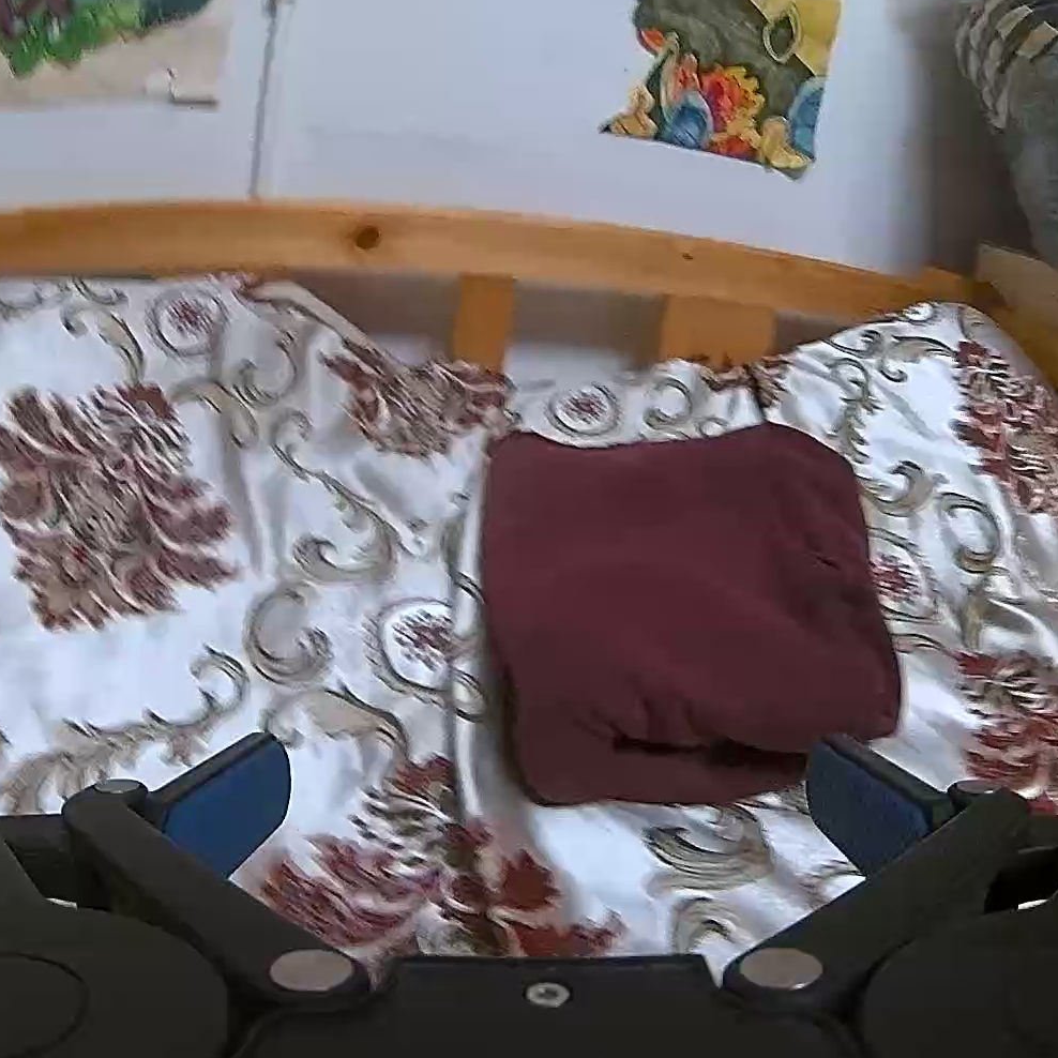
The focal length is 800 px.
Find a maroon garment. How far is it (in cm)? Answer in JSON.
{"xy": [684, 618], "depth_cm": 38.2}
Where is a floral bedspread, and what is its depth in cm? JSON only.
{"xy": [24, 540], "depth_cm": 34.2}
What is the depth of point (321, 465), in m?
0.542
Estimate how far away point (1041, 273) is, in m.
0.706
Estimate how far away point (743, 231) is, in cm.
76.4
